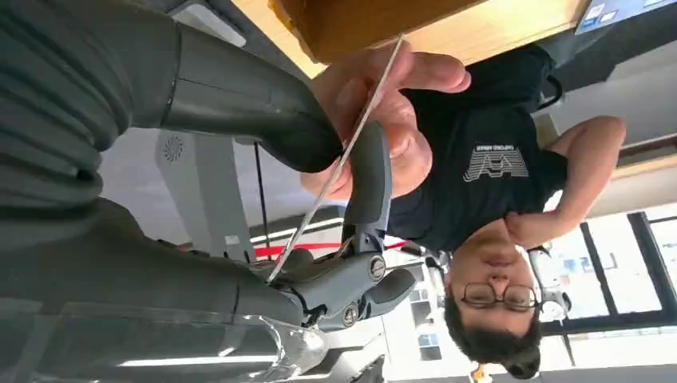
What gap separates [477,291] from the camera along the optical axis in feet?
2.580

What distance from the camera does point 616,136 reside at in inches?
29.25

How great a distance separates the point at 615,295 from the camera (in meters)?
3.854

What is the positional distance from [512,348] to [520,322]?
5.7cm

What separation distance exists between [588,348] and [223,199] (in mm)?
4661

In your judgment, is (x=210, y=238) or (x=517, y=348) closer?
(x=517, y=348)

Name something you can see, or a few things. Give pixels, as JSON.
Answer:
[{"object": "thin pale card", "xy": [340, 163]}]

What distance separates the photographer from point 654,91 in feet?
7.858

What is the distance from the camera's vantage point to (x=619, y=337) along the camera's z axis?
12.603 feet

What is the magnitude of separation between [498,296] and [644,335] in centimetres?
440.2

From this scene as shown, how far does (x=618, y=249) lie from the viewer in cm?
385.2

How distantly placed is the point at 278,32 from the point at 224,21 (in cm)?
116.4

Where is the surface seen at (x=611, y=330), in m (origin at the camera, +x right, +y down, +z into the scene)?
(3.084, 1.551, 3.876)

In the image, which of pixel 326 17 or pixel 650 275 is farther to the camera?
pixel 650 275

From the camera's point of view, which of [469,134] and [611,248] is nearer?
[469,134]

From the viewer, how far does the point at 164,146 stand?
1.275 m

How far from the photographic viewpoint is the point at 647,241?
3746mm

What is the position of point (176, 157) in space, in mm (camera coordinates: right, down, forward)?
(-588, -132, 1241)
